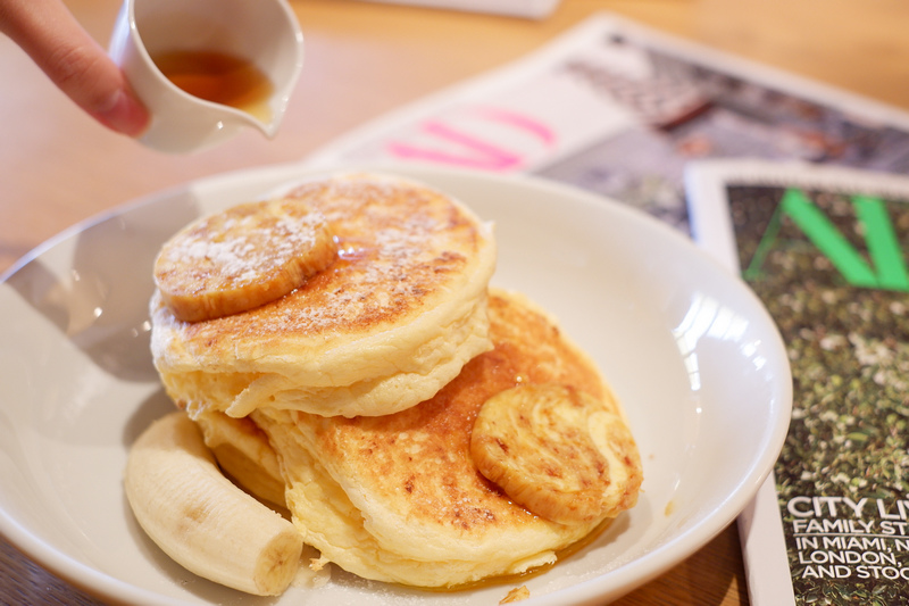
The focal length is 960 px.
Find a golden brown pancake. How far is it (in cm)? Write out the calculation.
Position in the image: (432, 468)
Edge pixels: (306, 537), (599, 380)
Apparent size = √((599 − 306)² + (537 − 380)²) = 332 px
True size ≈ 10.2 cm
Depth = focal length × true size / apparent size = 960 × 10.2 / 332 = 29.5 cm
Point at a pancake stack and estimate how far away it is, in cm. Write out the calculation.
Position in the image: (407, 399)
Edge pixels: (161, 290), (615, 515)
Apparent size = √((615 − 161)² + (515 − 290)²) = 507 px
True size ≈ 15.8 cm
Depth = focal length × true size / apparent size = 960 × 15.8 / 507 = 29.9 cm
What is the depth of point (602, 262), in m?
0.40
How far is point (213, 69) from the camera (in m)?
0.36
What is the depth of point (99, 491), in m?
0.31
